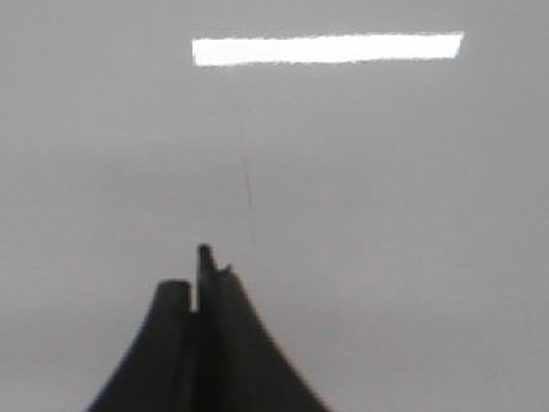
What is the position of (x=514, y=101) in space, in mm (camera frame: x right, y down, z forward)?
(91, -41, 311)

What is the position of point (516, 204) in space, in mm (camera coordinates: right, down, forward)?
(92, -1, 316)

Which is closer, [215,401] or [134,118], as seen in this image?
[215,401]

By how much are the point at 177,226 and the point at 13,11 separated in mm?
110

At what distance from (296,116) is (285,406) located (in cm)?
23.6

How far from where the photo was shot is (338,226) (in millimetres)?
317

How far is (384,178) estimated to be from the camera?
1.030 feet

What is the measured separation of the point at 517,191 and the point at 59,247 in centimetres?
18.2

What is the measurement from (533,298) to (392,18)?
0.395 ft

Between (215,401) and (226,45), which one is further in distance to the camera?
(226,45)

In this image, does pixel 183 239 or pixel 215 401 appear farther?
pixel 183 239

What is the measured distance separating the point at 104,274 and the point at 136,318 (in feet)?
0.073

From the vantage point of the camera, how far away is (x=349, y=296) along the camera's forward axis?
32.0 centimetres

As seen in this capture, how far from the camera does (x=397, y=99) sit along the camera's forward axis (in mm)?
310

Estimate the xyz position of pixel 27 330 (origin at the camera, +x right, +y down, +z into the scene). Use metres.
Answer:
(-0.101, 0.051, 0.321)

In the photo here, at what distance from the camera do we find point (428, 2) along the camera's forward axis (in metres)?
0.305

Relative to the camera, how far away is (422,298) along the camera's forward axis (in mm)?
320

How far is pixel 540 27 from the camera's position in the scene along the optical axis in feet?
1.010

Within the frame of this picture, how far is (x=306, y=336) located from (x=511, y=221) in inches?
3.57

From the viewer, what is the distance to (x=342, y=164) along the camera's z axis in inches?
12.33

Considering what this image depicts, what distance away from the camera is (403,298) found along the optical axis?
32.0 cm
